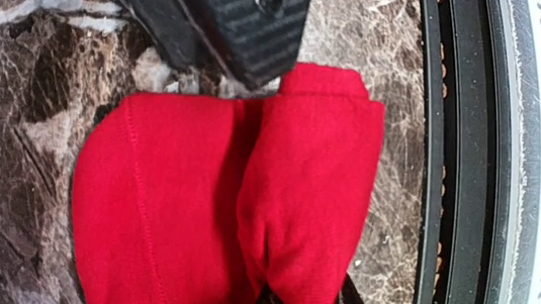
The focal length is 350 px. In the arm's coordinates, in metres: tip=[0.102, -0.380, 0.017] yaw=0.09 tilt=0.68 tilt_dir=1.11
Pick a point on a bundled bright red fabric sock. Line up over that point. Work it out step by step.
Bundled bright red fabric sock: at (208, 198)
Where the gripper would land: (295, 274)
Gap right in the image: about -0.027 m
Gap up in the image: about 0.027 m
Image right, in the arm's axes = (cos(yaw), sin(yaw)) = (cos(0.09), sin(0.09)) = (0.996, 0.090)
Image up, in the arm's axes = (-sin(yaw), cos(yaw)) = (-0.090, 0.996)
Move = gap right * image right + gap up * image up = -0.027 * (0.996, 0.090) + 0.027 * (-0.090, 0.996) = (-0.029, 0.024) m
New position = tip + move = (0.102, -0.380) + (-0.029, 0.024) = (0.073, -0.356) m
Distance to move = sqrt((-0.029)^2 + 0.024^2) = 0.038 m
Lined up before the move (within 0.02 m)? 0.038 >= 0.02, so no
